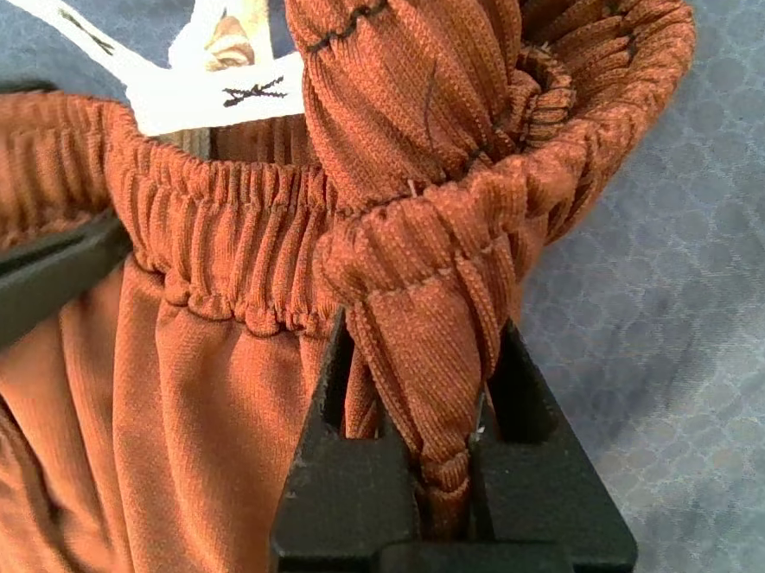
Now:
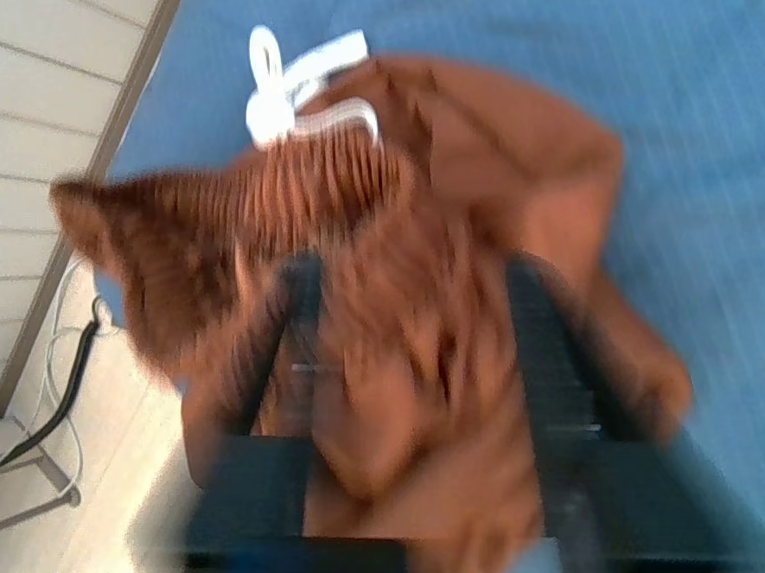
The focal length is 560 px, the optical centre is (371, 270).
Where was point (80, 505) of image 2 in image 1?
out of view
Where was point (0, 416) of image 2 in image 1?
out of view
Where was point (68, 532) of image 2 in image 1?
out of view
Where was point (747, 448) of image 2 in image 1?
out of view
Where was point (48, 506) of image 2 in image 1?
out of view
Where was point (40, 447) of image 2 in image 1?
out of view
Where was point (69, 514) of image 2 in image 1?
out of view
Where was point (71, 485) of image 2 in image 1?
out of view
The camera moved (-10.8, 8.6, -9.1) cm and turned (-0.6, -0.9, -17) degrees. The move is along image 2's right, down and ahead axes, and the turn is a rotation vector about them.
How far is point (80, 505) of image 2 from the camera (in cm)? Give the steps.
In image 1: out of view, so can't triangulate
Depth ≈ 138.4 cm
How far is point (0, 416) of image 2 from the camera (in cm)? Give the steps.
In image 1: out of view, so can't triangulate
Depth ≈ 146.5 cm
